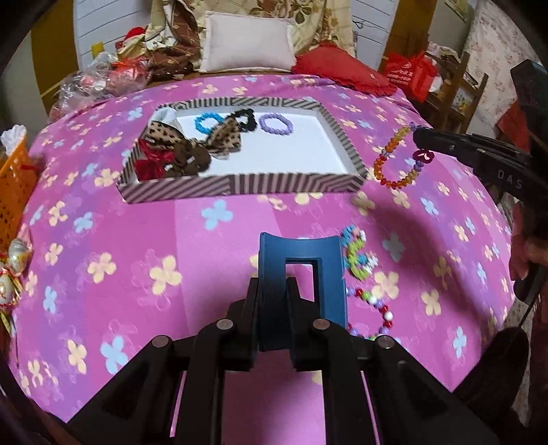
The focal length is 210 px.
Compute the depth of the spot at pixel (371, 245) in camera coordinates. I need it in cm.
24.1 centimeters
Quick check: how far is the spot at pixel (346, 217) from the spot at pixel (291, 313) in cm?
20.3 centimeters
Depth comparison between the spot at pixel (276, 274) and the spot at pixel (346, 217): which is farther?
the spot at pixel (346, 217)
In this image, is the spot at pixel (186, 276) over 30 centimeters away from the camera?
nope
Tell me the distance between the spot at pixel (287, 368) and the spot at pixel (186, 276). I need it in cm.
13.3 centimeters
